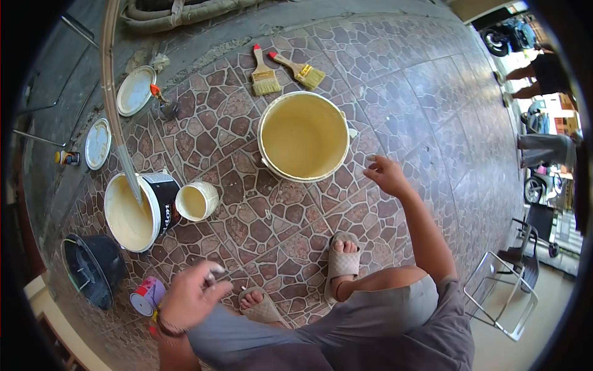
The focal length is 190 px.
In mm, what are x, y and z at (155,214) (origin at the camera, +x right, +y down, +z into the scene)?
(-296, 55, 310)

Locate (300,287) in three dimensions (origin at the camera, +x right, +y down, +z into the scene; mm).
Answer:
(8, 332, 571)

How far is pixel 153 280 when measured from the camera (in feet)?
1.48

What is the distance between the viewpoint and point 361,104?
1.824 ft

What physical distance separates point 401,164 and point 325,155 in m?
0.32

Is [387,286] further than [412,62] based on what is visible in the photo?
No

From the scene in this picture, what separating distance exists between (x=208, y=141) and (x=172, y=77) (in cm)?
25.4

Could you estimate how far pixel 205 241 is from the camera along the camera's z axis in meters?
0.50

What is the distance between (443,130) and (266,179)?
0.77 m

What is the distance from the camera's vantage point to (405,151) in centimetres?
60.1

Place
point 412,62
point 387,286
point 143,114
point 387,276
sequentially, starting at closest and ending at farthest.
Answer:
point 387,286
point 387,276
point 143,114
point 412,62

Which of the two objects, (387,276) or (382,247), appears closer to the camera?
(387,276)

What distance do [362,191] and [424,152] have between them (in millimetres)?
329

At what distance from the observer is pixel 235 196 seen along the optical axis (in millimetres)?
509

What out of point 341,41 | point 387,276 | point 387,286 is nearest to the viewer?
point 387,286

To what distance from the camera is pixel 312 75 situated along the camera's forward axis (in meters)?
0.50

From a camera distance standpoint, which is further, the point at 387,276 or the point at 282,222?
the point at 282,222

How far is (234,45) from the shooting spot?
17.48 inches

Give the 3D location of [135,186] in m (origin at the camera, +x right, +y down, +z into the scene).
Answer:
(-0.325, -0.003, 0.276)

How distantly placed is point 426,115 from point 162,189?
93.3 cm

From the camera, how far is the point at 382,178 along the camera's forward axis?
0.39 metres

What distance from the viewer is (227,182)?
502 mm

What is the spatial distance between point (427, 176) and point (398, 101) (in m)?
0.31
